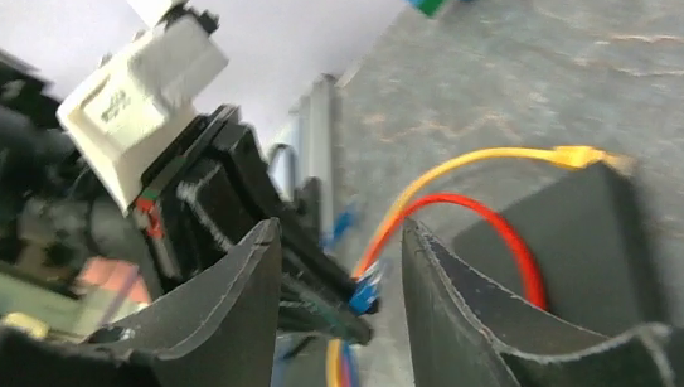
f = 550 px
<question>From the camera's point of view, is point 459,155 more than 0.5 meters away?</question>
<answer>no</answer>
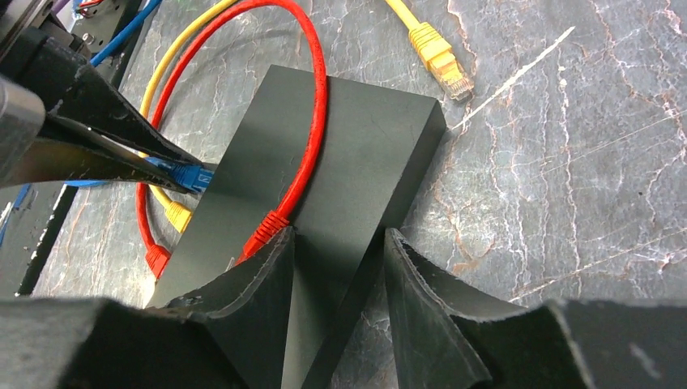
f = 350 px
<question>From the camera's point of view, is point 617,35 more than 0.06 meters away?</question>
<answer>yes</answer>
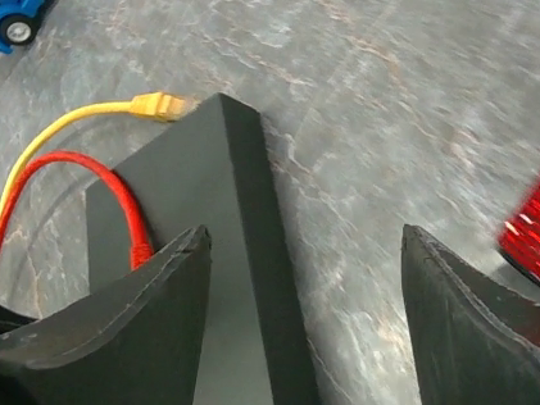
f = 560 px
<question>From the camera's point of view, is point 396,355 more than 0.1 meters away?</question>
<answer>yes</answer>
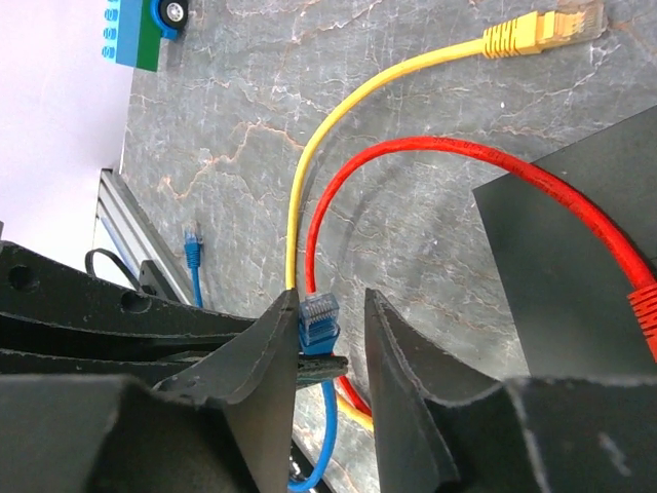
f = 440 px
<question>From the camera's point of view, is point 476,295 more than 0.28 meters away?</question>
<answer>no</answer>
